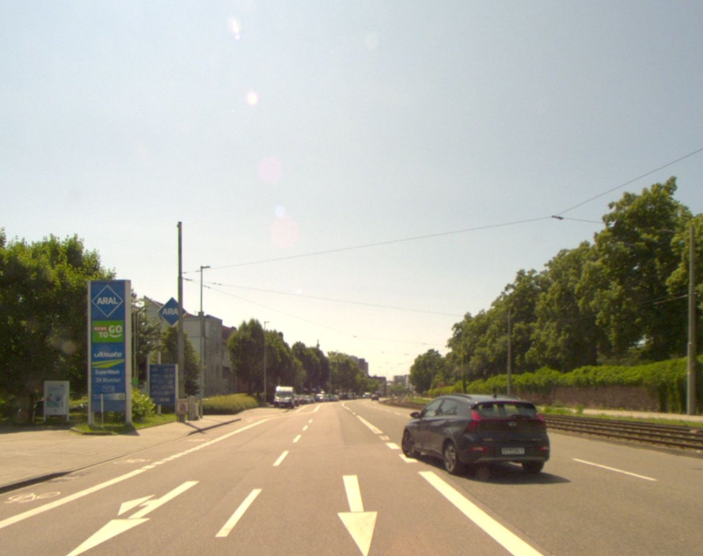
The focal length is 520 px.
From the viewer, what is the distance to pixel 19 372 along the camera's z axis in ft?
89.4

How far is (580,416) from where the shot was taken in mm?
31699

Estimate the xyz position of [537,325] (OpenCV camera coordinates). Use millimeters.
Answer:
(18856, 5230, 54979)

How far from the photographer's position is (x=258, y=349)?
199 ft

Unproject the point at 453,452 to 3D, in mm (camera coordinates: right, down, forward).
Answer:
(1856, 3193, 9256)

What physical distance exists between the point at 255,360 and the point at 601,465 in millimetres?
53082

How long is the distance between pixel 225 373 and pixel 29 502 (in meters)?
61.2

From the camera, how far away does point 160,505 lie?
7.74 m

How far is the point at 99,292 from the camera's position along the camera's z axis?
24258 mm

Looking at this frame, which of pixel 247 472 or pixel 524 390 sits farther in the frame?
pixel 524 390

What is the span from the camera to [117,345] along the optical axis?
77.8 ft

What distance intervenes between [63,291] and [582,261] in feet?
145

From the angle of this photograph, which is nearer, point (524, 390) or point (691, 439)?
point (691, 439)

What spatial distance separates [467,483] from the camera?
8.88 meters

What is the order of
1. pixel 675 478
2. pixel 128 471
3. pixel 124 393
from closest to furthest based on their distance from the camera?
pixel 675 478 → pixel 128 471 → pixel 124 393

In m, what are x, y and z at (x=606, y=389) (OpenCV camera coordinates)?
(18.74, 8.37, 38.90)

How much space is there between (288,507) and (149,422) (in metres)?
21.0

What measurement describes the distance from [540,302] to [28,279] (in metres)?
44.7

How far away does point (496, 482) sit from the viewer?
9.05 meters

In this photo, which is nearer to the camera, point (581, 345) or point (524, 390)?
point (581, 345)

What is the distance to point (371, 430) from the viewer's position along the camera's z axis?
2208cm

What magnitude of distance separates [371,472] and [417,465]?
128 cm

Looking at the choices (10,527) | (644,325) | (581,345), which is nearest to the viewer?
(10,527)
